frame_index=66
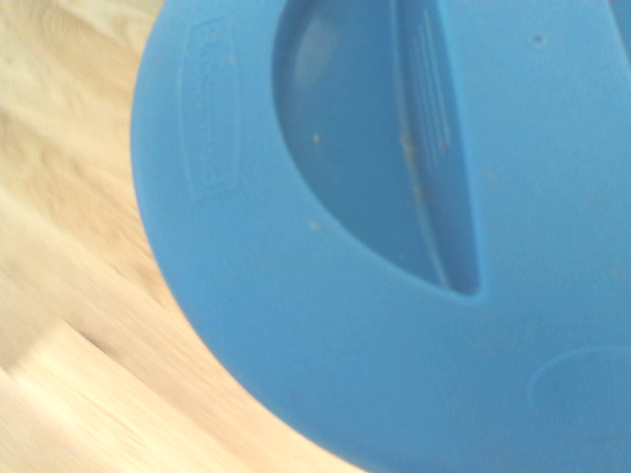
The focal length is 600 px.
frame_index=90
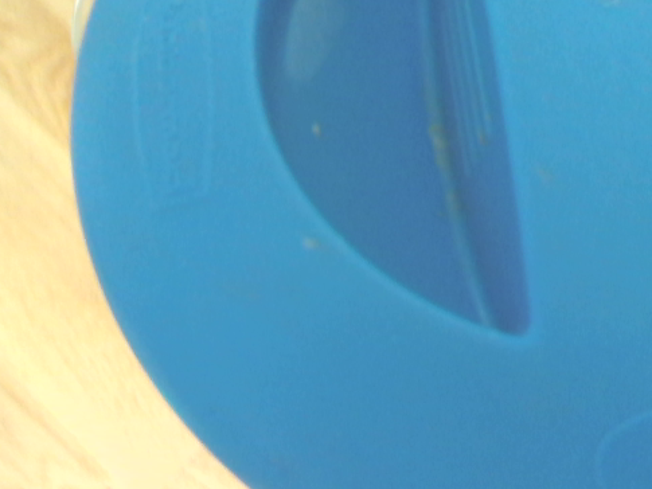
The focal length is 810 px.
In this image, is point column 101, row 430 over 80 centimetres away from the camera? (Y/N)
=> N.
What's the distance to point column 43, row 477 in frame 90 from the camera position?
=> 41.3 centimetres.
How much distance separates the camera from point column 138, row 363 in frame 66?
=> 42.6 centimetres.
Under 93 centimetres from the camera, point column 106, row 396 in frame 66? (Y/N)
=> Y.
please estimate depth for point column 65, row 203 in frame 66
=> 45.0 centimetres.
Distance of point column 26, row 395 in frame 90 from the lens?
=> 41.8 centimetres.
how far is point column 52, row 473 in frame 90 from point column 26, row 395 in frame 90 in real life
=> 4.2 centimetres.
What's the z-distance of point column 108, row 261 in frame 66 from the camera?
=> 44.2 centimetres.
